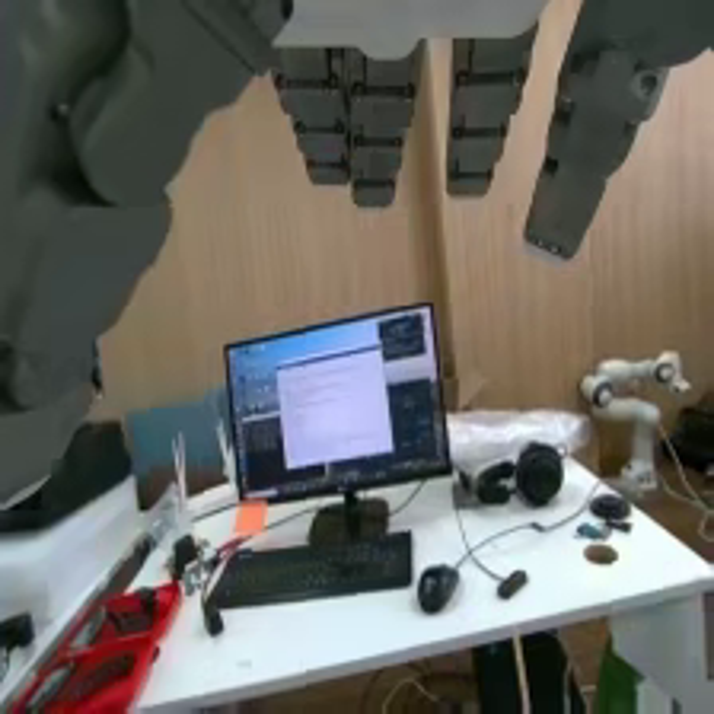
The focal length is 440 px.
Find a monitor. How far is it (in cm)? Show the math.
Position in the image: (349, 406)
Edge pixels: (233, 434), (442, 410)
Apparent size = √((442 − 233)² + (434 − 410)²) = 210 px
Real size ≈ 53.5 cm
Depth = focal length × real size ÷ apparent size = 440 × 53.5 ÷ 210 = 112.1 cm
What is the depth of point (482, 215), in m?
2.55
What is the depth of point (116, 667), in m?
0.79
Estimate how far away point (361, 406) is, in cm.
108.9
